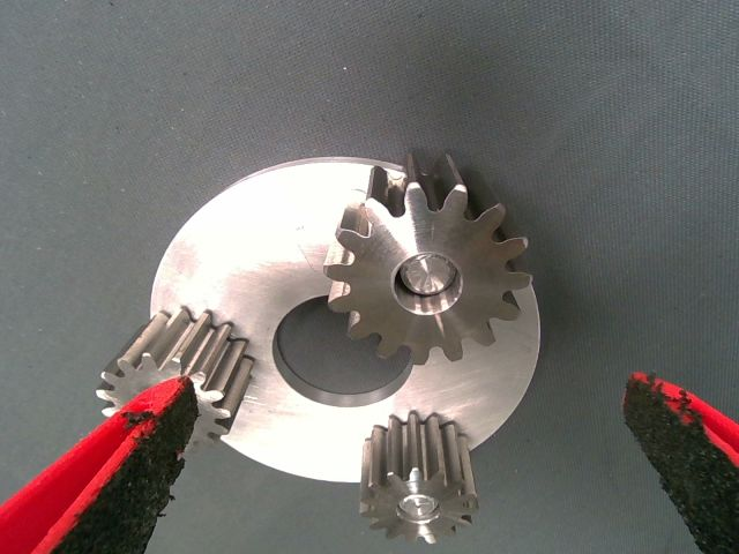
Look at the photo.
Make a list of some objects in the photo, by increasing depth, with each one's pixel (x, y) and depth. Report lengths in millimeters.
- metal gear: [409, 266], 108 mm
- round metal plate: [255, 252], 135 mm
- metal gear: [217, 365], 139 mm
- metal gear: [417, 481], 147 mm

